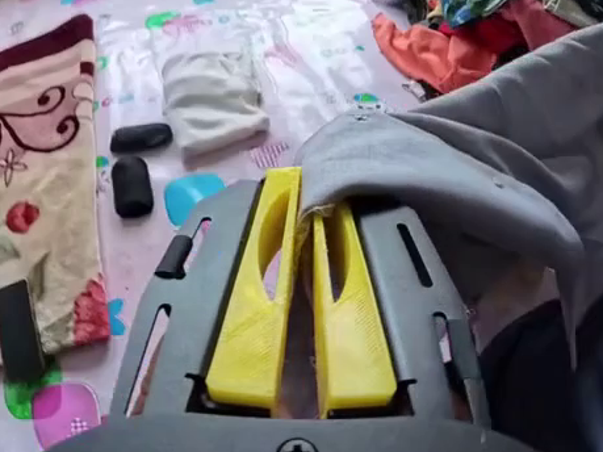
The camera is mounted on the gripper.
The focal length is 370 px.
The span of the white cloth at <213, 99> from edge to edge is 0.253 m.
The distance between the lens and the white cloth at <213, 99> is 0.910 m.
